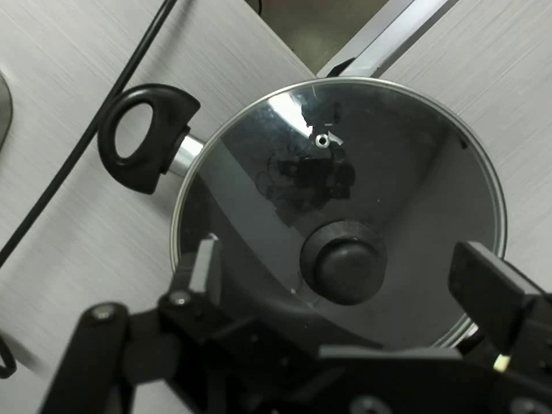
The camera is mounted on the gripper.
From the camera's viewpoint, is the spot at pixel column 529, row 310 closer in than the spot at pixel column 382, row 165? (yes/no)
yes
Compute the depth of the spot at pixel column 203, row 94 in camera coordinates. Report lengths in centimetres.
roughly 40.3 centimetres
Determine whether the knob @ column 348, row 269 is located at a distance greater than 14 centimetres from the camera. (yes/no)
yes
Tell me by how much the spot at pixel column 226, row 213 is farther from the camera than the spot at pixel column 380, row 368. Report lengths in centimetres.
roughly 23.8 centimetres
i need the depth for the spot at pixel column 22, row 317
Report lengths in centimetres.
roughly 46.2 centimetres
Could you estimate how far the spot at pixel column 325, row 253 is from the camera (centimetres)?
roughly 28.2 centimetres
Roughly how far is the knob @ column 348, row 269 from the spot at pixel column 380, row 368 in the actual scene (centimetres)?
roughly 18.7 centimetres
